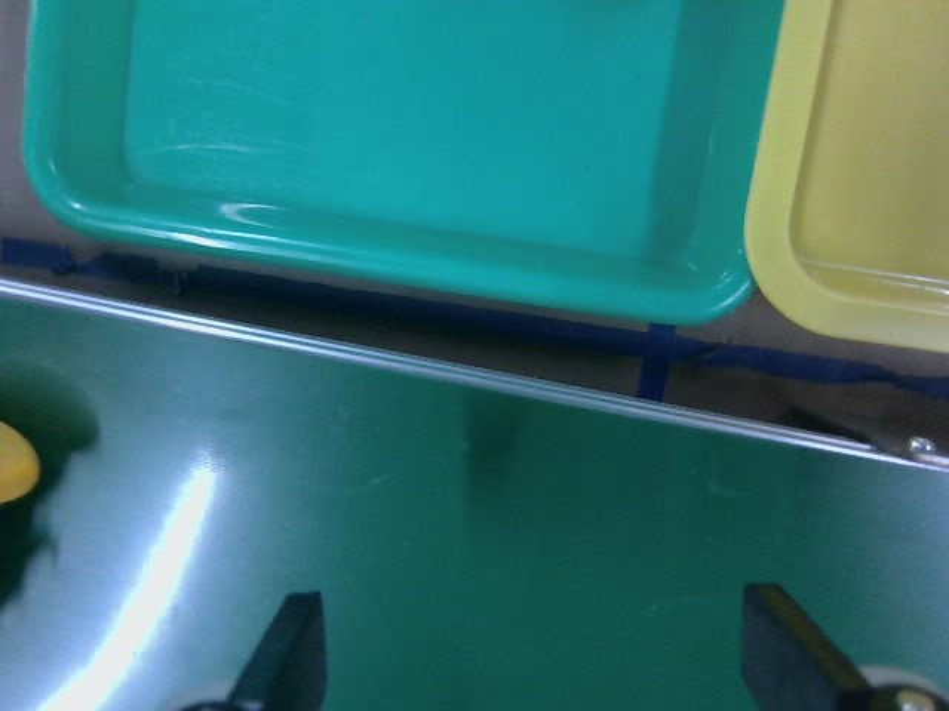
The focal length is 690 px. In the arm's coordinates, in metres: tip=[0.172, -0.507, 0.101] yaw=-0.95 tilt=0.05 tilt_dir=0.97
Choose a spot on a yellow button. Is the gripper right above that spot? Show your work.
Yellow button: at (18, 458)
Where the gripper would land: (521, 550)
Error right in the image ≈ -0.136 m
Error up in the image ≈ 0.031 m
Image right, in the arm's axes = (cos(yaw), sin(yaw)) = (cos(-0.95), sin(-0.95)) = (0.582, -0.813)
Image up, in the arm's axes = (-sin(yaw), cos(yaw)) = (0.813, 0.582)
Move = error right × image right + error up × image up = -0.136 × (0.582, -0.813) + 0.031 × (0.813, 0.582) = (-0.054, 0.129) m
Goal = tip + move = (0.172, -0.507) + (-0.054, 0.129) = (0.118, -0.378) m
Length of the move = √((-0.054)² + 0.129²) = 0.140 m
Lined up (within 0.02 m)? 0.140 ≥ 0.02, so no
